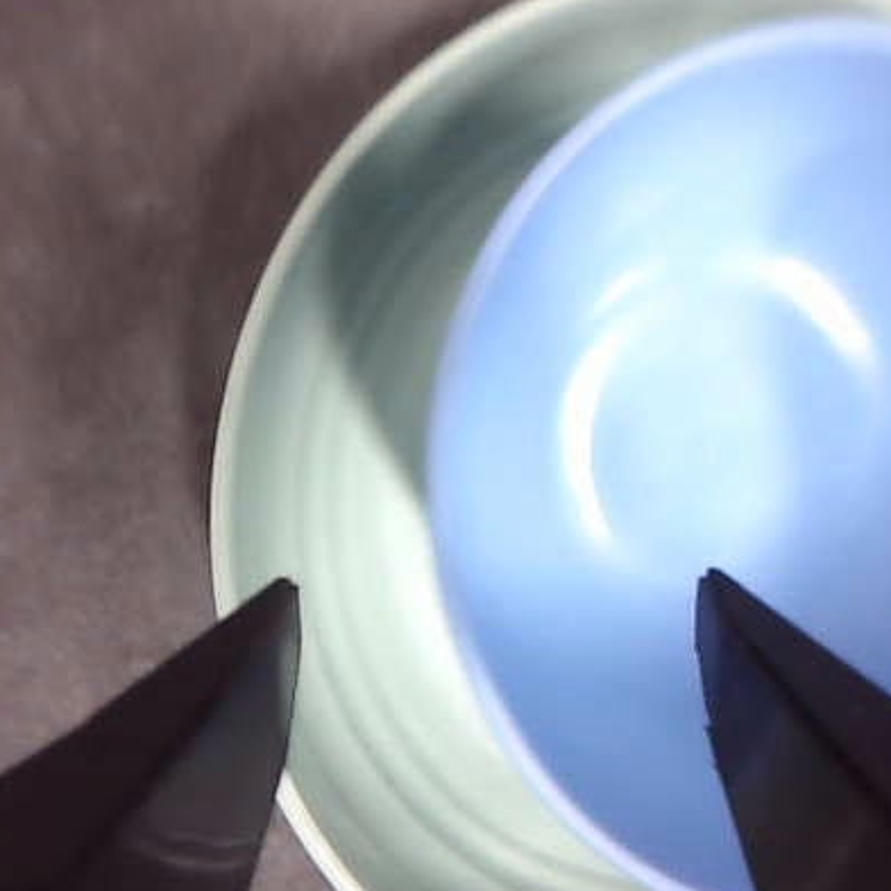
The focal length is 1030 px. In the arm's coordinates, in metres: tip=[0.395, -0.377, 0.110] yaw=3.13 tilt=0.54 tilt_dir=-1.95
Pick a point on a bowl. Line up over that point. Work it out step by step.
Bowl: pixel (835, 323)
Where the gripper would land: (468, 587)
Offset right in the picture ~ 0.085 m
Offset up in the picture ~ 0.050 m
Picture right, in the arm's axes = (cos(yaw), sin(yaw)) = (cos(3.13), sin(3.13)) = (-1.000, 0.012)
Picture up, in the arm's axes = (-sin(yaw), cos(yaw)) = (-0.012, -1.000)
Move = offset right * picture right + offset up * picture up = 0.085 * (-1.000, 0.012) + 0.050 * (-0.012, -1.000) = (-0.086, -0.049) m
New position = tip + move = (0.395, -0.377) + (-0.086, -0.049) = (0.309, -0.426) m
Distance to move = sqrt((-0.086)**2 + (-0.049)**2) = 0.099 m
Lined up before the move (within 0.02 m)? 0.099 >= 0.02, so no
